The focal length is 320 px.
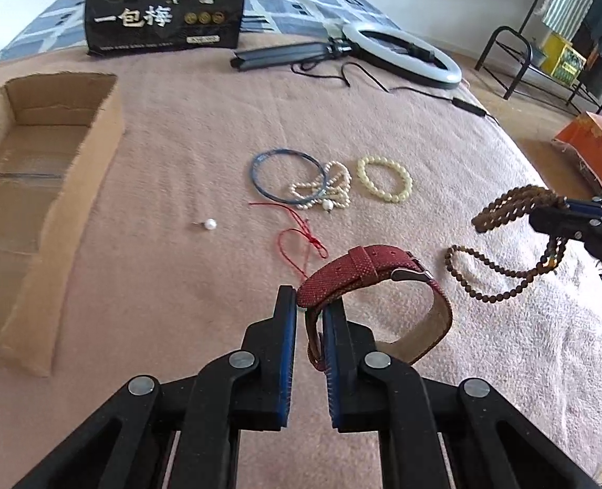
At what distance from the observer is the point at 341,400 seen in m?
0.07

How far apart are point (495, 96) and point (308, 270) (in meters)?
1.78

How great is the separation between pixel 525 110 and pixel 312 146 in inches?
72.92

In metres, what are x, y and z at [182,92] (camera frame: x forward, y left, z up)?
(0.331, 0.140, 0.175)

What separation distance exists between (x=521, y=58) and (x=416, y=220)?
6.216ft

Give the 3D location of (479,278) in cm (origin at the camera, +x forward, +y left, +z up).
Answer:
(27.5, -16.9, -3.5)

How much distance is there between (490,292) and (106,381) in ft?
1.05

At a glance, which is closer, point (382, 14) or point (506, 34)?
point (382, 14)

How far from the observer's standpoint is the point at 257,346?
0.09 meters

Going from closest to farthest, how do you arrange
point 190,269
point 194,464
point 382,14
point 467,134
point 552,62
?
point 194,464 < point 190,269 < point 467,134 < point 382,14 < point 552,62

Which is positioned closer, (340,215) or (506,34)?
(340,215)

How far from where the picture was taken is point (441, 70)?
466 mm

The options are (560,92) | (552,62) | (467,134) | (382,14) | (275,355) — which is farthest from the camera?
(560,92)

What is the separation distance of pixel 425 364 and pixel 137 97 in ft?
1.29

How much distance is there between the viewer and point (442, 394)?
7.0cm

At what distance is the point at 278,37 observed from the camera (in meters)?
0.46

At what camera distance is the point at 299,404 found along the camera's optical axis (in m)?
0.19

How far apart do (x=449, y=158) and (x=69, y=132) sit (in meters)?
0.45

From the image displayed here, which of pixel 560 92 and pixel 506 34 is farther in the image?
pixel 560 92

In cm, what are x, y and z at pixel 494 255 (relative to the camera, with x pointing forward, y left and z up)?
(29.4, -20.0, -1.5)

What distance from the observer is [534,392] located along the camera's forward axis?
21.8 cm

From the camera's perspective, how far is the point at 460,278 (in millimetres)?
267

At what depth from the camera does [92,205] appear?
229 millimetres
